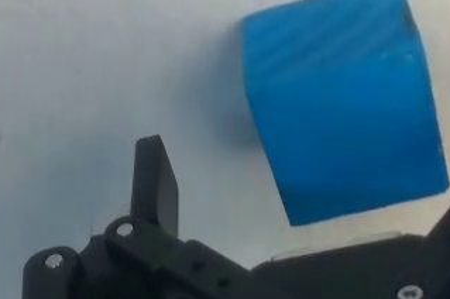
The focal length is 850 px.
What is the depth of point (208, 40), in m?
0.28
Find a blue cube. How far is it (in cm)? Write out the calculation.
Position in the image: (336, 68)
Opposite edges: (255, 123), (429, 80)
Size in the image = √((429 − 255)² + (123 − 80)²) = 179 px
Real size ≈ 4.8 cm
Depth = focal length × real size ÷ size in the image = 850 × 4.8 ÷ 179 = 22.8 cm
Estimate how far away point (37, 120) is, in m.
0.30
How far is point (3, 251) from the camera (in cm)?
34.1
